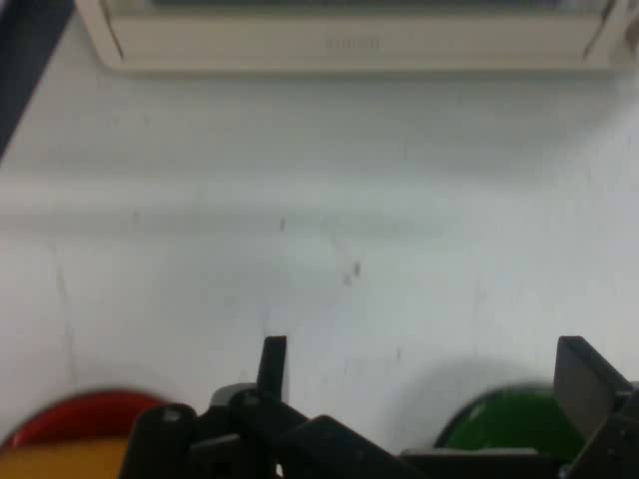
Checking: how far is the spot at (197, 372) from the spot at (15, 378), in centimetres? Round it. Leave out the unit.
13
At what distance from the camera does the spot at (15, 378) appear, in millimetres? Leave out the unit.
437
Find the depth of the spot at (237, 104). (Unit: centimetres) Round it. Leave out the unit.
54
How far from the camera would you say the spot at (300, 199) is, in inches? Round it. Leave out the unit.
20
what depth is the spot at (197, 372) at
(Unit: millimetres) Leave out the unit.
438
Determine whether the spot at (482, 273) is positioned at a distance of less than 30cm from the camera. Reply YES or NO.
NO
